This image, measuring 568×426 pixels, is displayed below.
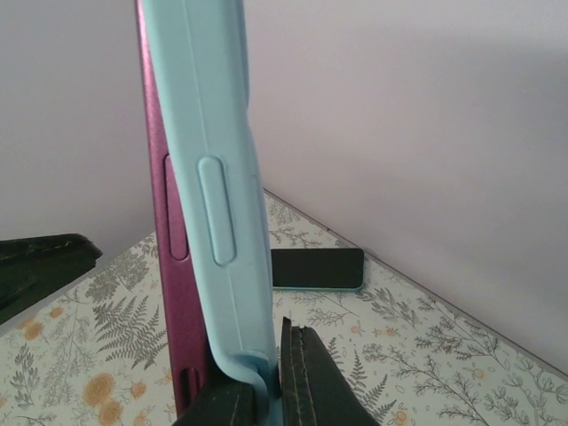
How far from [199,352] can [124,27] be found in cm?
60.7

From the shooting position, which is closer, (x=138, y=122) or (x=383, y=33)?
(x=383, y=33)

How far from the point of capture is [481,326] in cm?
43.7

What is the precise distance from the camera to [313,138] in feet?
1.608

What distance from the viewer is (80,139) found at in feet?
1.889

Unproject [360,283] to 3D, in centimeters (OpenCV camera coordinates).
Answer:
(9.9, 9.2, 50.0)

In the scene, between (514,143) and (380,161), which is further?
(380,161)

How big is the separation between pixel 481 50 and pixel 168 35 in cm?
28.0

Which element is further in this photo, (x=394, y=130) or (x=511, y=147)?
(x=394, y=130)

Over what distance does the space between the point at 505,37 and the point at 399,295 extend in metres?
0.319

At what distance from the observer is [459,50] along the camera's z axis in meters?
0.279

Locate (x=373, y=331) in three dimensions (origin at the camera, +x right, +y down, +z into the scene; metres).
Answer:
(0.106, 0.141, 0.458)

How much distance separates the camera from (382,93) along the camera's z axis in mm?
358

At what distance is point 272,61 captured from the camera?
1.511 ft

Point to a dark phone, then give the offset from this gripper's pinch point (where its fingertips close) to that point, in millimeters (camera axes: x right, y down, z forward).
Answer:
(315, 269), offset (46, 44, 440)

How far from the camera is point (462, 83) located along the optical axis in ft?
0.962

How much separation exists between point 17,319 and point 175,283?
681 millimetres

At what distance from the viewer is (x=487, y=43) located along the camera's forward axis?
26.2cm
